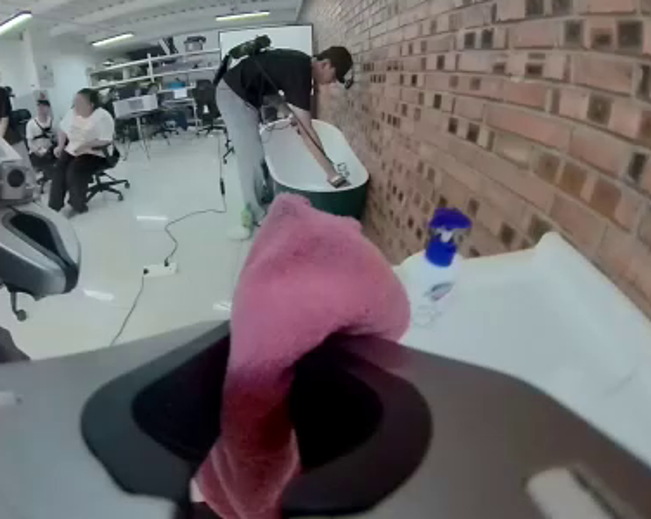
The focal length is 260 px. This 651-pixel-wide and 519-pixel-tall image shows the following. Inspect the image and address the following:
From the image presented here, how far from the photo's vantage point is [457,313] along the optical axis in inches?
14.97

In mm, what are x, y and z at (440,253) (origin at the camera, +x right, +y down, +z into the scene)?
(116, -3, 269)

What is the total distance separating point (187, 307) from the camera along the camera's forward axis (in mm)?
1289

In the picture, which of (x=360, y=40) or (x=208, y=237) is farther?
(x=208, y=237)

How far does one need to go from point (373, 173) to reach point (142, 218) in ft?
6.232

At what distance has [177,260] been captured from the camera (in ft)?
5.082

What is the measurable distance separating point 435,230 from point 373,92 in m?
1.332

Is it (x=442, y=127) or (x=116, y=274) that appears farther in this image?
(x=116, y=274)

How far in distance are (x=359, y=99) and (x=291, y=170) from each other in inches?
25.20

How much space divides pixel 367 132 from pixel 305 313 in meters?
1.566

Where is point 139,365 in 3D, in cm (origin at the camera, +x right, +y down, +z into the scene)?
(-4.8, 3.2, 6.1)

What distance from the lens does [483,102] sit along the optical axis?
567mm

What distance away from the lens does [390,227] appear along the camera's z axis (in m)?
1.285

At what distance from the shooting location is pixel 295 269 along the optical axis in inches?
3.48

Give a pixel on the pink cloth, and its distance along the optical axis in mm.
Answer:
[307, 286], 86 mm

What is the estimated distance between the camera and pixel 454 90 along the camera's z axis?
66.1 centimetres

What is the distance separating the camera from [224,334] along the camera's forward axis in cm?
9.1

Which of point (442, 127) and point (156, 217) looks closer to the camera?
point (442, 127)
